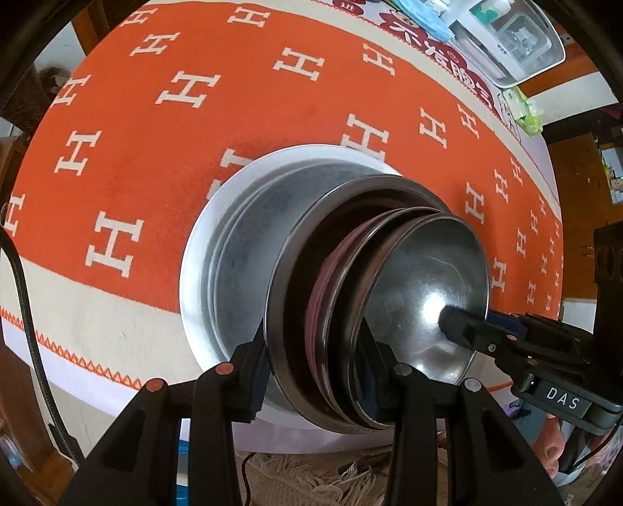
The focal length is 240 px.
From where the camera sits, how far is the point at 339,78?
19.5cm

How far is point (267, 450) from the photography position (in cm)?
16.9

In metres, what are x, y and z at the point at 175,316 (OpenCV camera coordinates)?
(-0.097, 0.038, 0.150)

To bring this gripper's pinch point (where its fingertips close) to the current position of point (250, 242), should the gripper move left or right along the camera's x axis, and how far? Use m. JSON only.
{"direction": "left", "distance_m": 0.036}

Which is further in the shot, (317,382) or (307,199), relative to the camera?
(307,199)

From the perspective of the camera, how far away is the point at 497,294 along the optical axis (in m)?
0.27

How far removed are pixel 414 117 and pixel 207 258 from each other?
0.869 feet

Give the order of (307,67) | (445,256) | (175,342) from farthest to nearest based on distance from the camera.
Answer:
1. (307,67)
2. (175,342)
3. (445,256)

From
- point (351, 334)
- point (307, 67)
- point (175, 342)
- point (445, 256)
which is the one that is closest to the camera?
point (351, 334)

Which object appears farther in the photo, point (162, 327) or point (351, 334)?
point (162, 327)

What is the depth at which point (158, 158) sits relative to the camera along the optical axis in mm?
146

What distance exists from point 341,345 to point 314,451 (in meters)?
0.18

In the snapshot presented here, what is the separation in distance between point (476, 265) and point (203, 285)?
17.1 centimetres

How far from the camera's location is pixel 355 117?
19.9 centimetres

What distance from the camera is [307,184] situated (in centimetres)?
15.9

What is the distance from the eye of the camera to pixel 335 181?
0.17m

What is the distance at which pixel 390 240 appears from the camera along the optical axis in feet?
0.29

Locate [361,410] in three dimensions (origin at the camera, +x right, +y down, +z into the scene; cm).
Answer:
(2.3, 6.4, 8.9)

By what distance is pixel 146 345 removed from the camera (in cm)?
14.2

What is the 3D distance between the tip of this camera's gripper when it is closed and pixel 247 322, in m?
0.04

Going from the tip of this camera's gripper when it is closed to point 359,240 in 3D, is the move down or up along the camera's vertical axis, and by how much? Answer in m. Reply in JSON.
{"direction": "up", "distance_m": 0.044}

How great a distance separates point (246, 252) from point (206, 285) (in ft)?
0.11

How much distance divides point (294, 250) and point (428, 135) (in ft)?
0.80

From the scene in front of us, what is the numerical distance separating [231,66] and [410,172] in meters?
0.21

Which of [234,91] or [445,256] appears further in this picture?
[234,91]

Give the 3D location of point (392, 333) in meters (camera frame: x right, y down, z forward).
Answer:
(0.051, 0.043, 0.137)

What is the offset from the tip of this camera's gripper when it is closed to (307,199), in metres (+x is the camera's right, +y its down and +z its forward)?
(-0.002, -0.079, 0.029)
